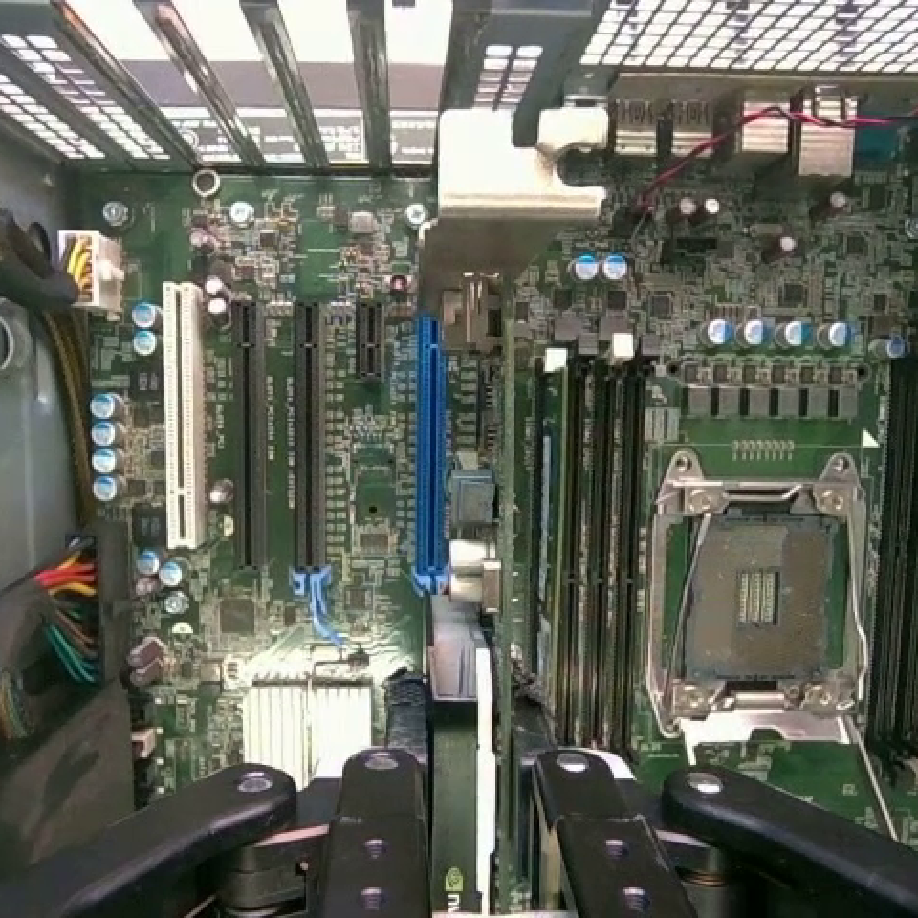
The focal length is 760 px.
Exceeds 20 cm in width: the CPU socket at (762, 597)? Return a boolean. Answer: false
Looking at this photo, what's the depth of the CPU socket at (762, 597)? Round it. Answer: approximately 26 cm
